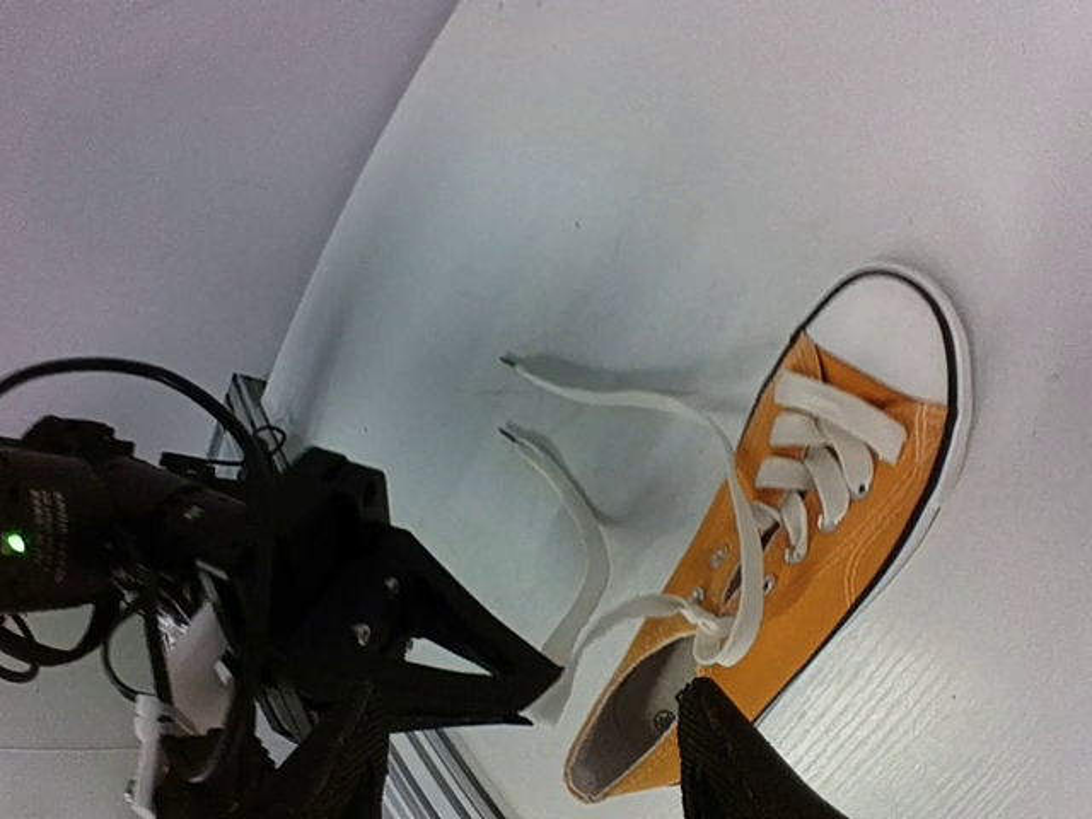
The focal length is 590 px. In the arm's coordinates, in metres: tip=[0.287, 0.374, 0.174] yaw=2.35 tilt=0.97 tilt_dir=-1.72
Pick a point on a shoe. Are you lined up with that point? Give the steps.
Shoe: pixel (843, 464)
Going straight down, the gripper lands at: (751, 633)
Gap right in the image ≈ 0.027 m
Gap up in the image ≈ 0.054 m
Image right, in the arm's axes = (cos(yaw), sin(yaw)) = (cos(2.35), sin(2.35)) = (-0.703, 0.711)
Image up, in the arm's axes = (-sin(yaw), cos(yaw)) = (-0.711, -0.703)
Move = gap right × image right + gap up × image up = 0.027 × (-0.703, 0.711) + 0.054 × (-0.711, -0.703) = (-0.057, -0.019) m
Target = tip + move = (0.287, 0.374) + (-0.057, -0.019) = (0.230, 0.355) m
Distance to move = √((-0.057)² + (-0.019)²) = 0.060 m
Lined up (within 0.02 m)? 0.060 ≥ 0.02, so no
